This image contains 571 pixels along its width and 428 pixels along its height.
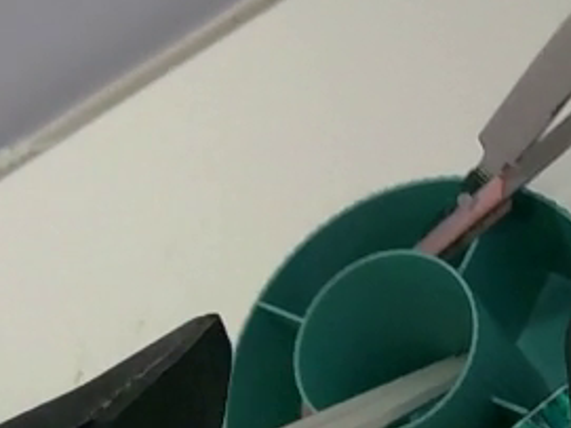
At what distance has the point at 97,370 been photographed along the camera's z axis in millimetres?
475

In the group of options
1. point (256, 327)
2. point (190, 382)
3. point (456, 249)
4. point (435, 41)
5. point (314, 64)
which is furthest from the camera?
point (314, 64)

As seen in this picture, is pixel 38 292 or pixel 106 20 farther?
pixel 106 20

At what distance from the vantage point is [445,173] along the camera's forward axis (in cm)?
42.4

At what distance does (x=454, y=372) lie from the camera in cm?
25.3

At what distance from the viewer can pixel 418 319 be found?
0.28 meters

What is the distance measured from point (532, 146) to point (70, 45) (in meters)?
0.41

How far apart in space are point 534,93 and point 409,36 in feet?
0.75

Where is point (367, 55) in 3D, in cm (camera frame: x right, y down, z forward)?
(5.0, -9.4, 49.9)

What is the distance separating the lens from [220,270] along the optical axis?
1.534 ft

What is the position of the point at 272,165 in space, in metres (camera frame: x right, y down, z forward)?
(-0.006, -0.028, 0.490)

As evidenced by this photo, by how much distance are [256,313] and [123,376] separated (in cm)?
20.0

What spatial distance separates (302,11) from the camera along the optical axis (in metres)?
0.55

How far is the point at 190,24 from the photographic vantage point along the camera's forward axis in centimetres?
61.2

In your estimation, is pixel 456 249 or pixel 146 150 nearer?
pixel 456 249

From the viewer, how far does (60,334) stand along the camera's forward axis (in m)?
0.51

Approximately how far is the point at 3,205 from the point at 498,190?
417mm

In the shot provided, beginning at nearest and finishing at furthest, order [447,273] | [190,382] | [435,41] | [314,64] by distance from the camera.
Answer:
[190,382]
[447,273]
[435,41]
[314,64]

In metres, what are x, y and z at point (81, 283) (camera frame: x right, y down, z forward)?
(-0.119, 0.041, 0.520)

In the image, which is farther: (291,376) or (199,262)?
(199,262)

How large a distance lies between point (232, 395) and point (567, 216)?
133mm

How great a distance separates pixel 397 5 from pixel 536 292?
24.1cm

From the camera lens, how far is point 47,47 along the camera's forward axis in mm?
601
